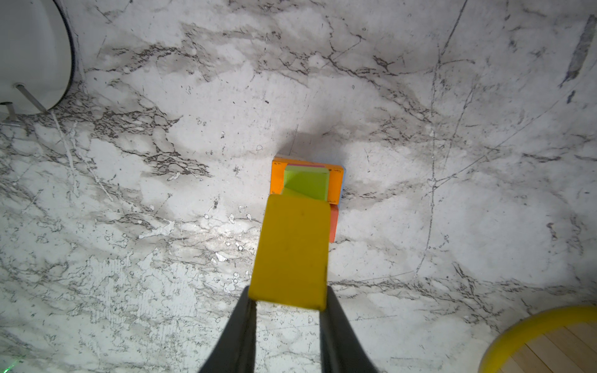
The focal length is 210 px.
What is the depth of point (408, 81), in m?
0.171
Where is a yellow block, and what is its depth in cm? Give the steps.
Location: (289, 280)
Edge pixels: (258, 245), (327, 255)
Size in pixels = √((327 - 258)² + (255 - 245)²) = 70 px
True size ≈ 3.1 cm
Depth = focal length × true size / size in pixels = 210 × 3.1 / 70 = 9.3 cm
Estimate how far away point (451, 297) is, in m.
0.217
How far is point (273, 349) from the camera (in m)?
0.255
